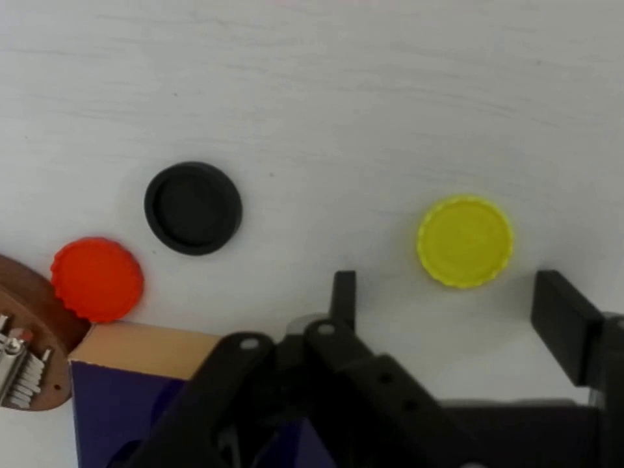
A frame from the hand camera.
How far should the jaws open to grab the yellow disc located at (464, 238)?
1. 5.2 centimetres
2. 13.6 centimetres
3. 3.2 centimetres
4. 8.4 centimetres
3.

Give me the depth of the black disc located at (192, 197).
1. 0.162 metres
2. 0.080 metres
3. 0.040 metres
1.

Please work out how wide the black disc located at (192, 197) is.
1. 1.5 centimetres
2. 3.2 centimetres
2.

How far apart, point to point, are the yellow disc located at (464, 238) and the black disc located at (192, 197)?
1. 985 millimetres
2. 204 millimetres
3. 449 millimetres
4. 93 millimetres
4.

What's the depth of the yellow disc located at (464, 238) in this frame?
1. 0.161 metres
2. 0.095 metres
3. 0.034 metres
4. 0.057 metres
1.

